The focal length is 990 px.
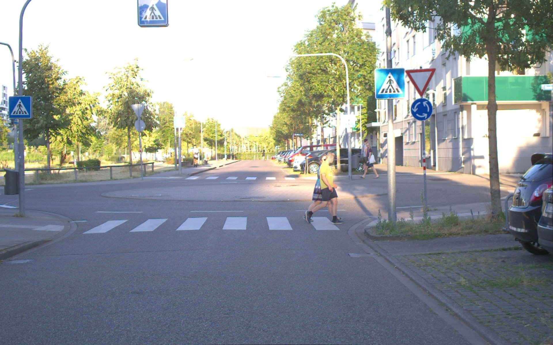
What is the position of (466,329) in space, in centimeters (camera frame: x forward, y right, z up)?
(896, 174, -145)

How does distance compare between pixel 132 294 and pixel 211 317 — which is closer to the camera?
pixel 211 317

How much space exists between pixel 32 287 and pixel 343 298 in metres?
3.91

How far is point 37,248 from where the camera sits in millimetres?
17578

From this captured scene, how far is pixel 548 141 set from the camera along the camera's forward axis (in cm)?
4810

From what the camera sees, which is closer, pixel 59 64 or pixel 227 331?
pixel 227 331

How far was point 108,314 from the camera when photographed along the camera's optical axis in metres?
9.66

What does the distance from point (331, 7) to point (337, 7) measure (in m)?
0.41

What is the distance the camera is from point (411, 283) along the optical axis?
12.3 m

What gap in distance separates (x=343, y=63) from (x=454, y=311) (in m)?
46.0

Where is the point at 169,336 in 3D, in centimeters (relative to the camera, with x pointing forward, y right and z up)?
(851, -91, -144)

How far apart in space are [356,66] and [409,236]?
119 ft

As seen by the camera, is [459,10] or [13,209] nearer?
[459,10]

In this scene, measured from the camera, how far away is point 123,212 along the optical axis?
92.0ft

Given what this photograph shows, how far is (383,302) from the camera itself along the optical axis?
10504mm

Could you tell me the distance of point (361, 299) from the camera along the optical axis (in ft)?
35.4

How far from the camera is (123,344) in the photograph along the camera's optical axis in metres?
8.18

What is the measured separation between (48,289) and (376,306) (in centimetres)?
411

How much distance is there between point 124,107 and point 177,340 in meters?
49.7

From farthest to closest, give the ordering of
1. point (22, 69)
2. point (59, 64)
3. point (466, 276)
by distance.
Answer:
point (59, 64)
point (22, 69)
point (466, 276)

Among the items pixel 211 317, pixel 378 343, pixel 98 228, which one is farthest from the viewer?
pixel 98 228

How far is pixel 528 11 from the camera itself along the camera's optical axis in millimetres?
19245

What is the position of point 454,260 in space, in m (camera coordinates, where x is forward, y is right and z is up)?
(14.40, 2.63, -1.32)
